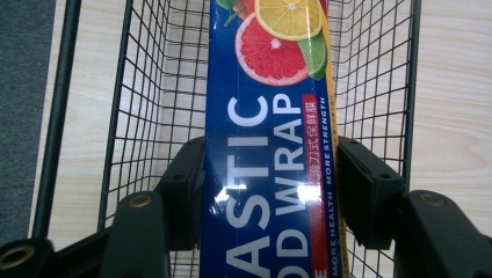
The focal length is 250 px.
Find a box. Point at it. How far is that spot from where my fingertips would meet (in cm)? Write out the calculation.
Where the fingertips would meet: at (267, 155), depth ≈ 11.4 cm
Box: at (274, 228), depth ≈ 7.0 cm
Ahead = object depth - fingertip depth = 7.0 - 11.4 = -4.4 cm
Right of the fingertips ≈ -0.2 cm
Down from the fingertips ≈ 1.8 cm
Total distance = sqrt(ahead^2 + right^2 + down^2) = sqrt((-4.4)^2 + (-0.2)^2 + 1.8^2) = 4.8 cm
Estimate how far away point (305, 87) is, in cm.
8.1
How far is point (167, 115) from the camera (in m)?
0.19
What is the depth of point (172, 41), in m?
0.19
